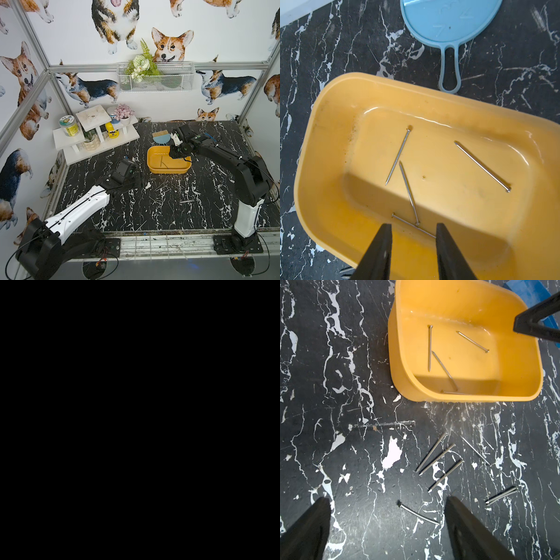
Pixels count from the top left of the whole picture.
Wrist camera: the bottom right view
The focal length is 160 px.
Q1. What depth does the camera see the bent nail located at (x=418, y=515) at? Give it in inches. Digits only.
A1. 8.5

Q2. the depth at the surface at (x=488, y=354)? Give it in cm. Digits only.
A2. 32.1

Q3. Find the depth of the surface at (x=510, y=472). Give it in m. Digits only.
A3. 0.319

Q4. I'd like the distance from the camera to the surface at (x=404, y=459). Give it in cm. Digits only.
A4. 21.8

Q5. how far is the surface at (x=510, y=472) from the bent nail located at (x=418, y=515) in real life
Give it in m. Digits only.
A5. 0.193

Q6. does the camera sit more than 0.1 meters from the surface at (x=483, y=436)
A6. yes

